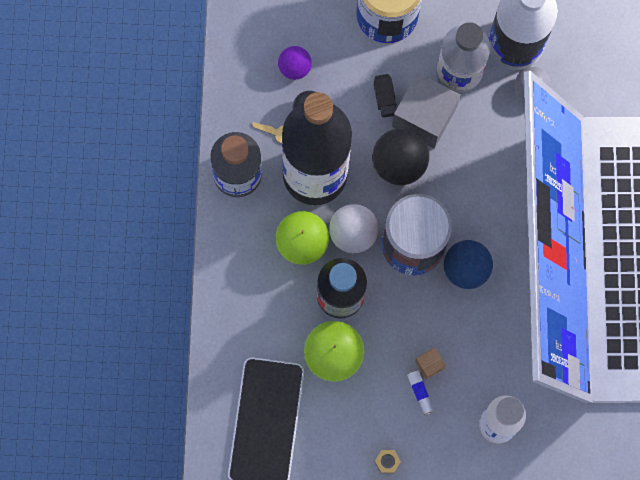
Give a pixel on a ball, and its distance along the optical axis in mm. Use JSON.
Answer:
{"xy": [468, 264], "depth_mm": 2358}

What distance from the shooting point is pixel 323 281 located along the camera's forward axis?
2.315 m

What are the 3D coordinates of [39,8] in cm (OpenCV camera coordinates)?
(-42.9, -35.4, 316.8)

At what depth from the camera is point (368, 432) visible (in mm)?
2374

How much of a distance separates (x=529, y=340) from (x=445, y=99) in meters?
0.295

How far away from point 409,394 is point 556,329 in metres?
0.214

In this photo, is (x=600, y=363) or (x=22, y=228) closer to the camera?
(x=600, y=363)

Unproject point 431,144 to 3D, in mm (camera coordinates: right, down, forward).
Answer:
(131, -112, 2431)

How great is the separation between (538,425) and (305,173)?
404mm

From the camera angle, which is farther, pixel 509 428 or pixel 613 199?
pixel 613 199

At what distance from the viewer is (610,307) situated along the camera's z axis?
7.855 ft

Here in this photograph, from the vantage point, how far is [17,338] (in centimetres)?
306.6

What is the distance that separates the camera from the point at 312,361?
233.9cm

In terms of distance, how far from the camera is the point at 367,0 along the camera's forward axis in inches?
93.04

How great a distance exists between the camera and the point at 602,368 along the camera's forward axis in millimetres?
2381

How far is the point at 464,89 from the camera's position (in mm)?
2435

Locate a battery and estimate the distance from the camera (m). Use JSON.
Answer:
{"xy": [420, 392], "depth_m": 2.370}

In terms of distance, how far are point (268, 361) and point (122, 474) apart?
71.6cm

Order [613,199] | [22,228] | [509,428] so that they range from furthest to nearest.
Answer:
[22,228] > [613,199] > [509,428]
